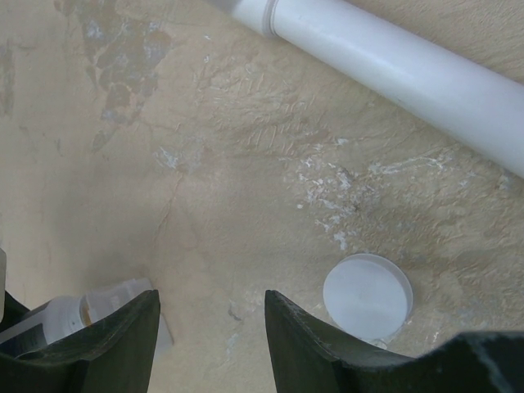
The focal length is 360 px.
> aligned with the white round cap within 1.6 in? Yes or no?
no
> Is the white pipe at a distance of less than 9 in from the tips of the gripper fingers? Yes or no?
yes
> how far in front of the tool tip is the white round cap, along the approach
0.4 in
